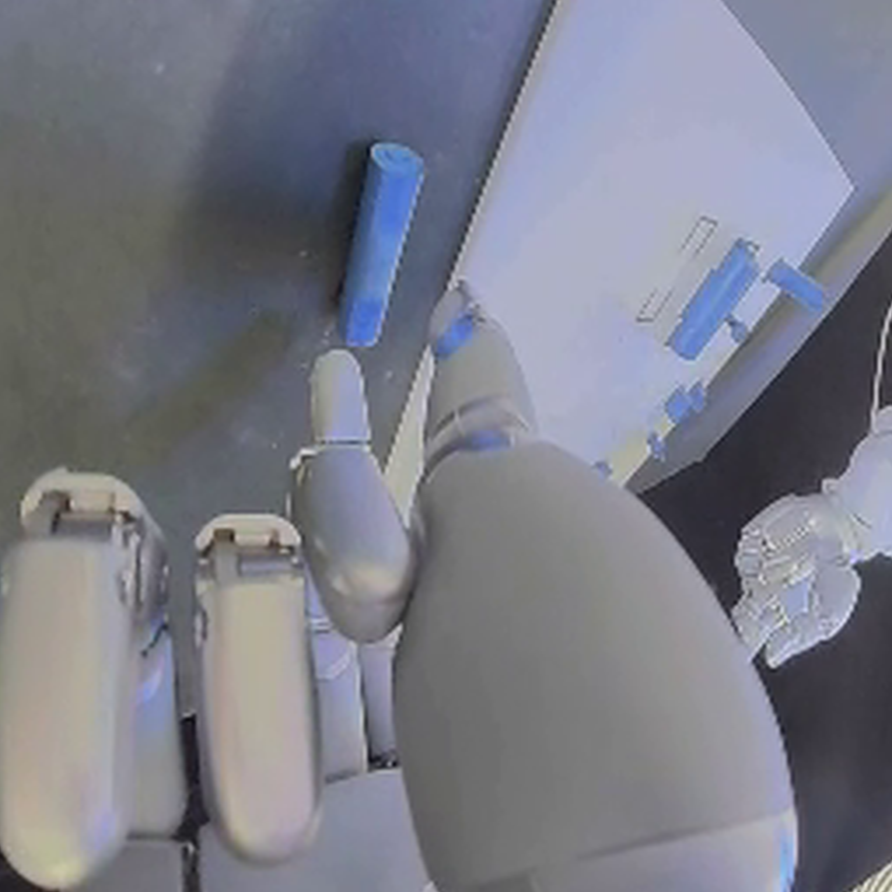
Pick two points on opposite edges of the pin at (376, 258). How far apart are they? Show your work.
True size ≈ 5.1 cm
Edges: (360, 349), (398, 146)
Size in pixels = √((398 - 360)² + (349 - 146)²) = 207 px
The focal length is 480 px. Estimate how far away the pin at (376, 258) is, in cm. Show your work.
Distance from the camera = focal length × true size / size in pixels = 480 × 5.1 / 207 = 11.8 cm
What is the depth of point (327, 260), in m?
0.13
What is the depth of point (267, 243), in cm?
11.6
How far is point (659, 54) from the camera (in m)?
0.12
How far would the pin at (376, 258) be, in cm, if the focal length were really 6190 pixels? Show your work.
Distance from the camera = focal length × true size / size in pixels = 6190 × 5.1 / 207 = 152.5 cm
